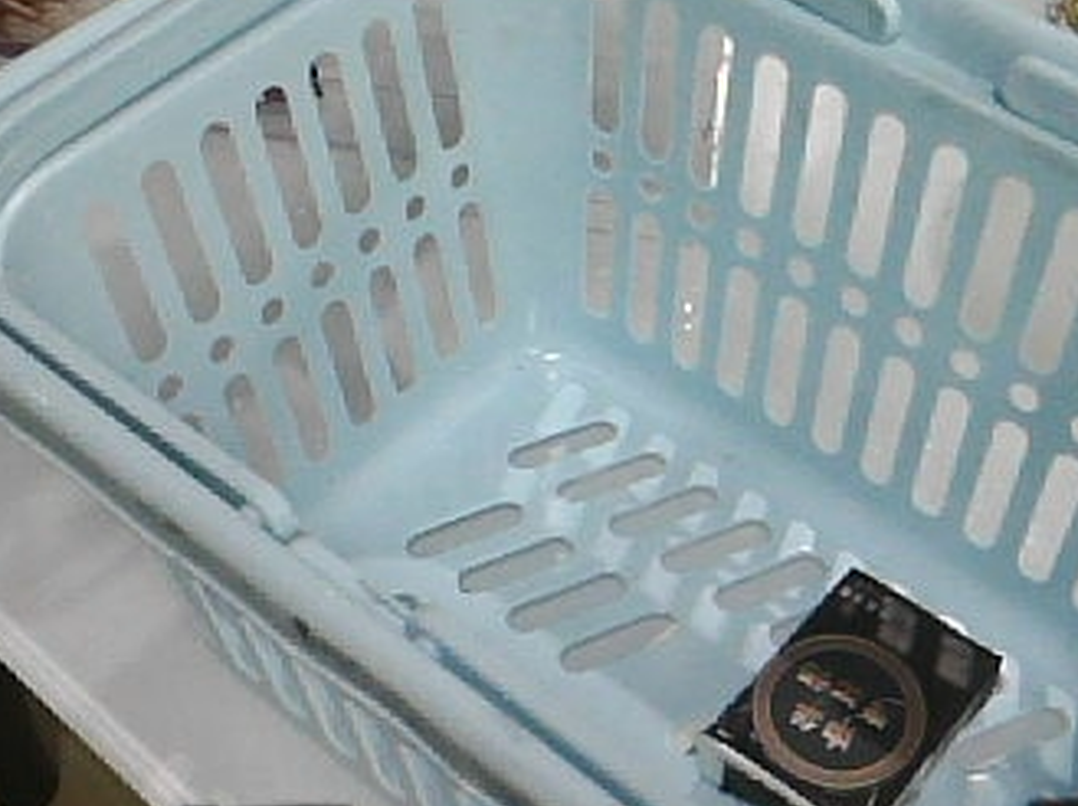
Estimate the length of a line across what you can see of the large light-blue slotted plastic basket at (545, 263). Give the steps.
Physical span ≈ 26.2 cm
Edge pixels: (367, 779), (999, 9)
Apparent span = √((999 - 367)² + (779 - 9)²) = 996 px
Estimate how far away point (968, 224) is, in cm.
41.7
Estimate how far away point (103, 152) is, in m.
0.384
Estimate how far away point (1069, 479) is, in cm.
45.1
